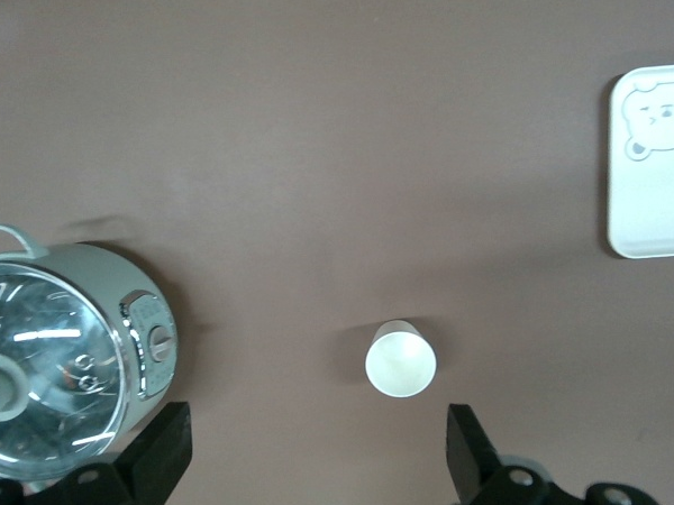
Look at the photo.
For this image, is the cream tray at (658, 157) less than 75 centimeters away from the camera? Write 1 for yes and 0 for no.
1
What depth does the camera see point (522, 52) at (cm)?
50.6
what is distance of the rice cooker at (62, 359) to the camera
Answer in cm.
50.0
At what distance from the camera does point (44, 191) appear (cm)?
56.2
Camera distance of point (349, 141) (cm)?
53.1
